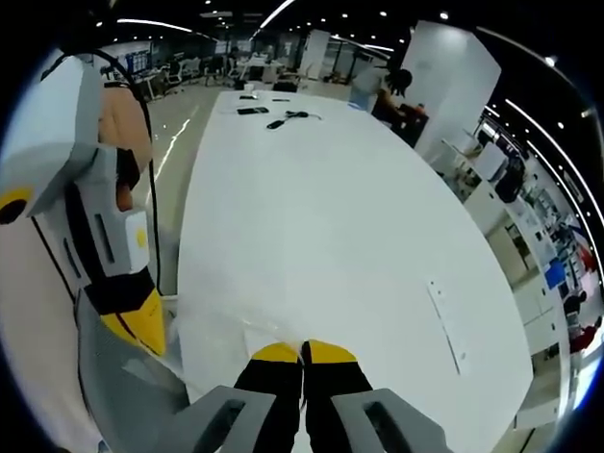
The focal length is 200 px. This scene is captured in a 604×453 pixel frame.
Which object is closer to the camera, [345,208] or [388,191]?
[345,208]

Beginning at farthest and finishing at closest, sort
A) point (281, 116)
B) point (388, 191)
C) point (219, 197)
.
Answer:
point (281, 116) → point (388, 191) → point (219, 197)

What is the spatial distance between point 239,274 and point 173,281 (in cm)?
14.5

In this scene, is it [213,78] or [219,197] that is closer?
[219,197]

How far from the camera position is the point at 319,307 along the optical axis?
1.191 ft

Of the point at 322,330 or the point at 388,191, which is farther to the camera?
the point at 388,191

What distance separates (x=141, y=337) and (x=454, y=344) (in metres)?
0.597

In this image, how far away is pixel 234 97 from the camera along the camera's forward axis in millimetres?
1123

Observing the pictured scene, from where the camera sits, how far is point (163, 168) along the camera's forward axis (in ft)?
6.063

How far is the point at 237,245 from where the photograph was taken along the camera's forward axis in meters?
0.414

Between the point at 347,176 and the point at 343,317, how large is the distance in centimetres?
47.8

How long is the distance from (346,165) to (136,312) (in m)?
0.748

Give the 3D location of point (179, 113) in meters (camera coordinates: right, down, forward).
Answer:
(-2.348, -2.247, 2.955)

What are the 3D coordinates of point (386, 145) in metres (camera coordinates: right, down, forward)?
(0.460, -0.454, 0.994)

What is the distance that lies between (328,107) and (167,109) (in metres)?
3.927

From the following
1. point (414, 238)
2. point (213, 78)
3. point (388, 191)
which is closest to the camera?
point (414, 238)

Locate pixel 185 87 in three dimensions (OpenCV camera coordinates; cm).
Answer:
(-343.0, -422.8, 422.4)

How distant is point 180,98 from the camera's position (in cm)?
357.2

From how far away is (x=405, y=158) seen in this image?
0.953 metres

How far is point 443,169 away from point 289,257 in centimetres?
280.7

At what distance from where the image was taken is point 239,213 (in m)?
0.473

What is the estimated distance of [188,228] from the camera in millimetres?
415

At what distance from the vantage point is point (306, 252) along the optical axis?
440mm
